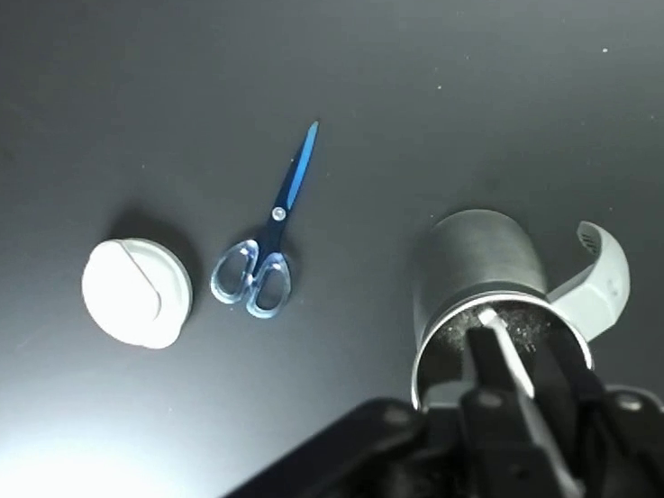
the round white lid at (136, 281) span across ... 9 centimeters
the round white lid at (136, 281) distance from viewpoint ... 53 centimeters
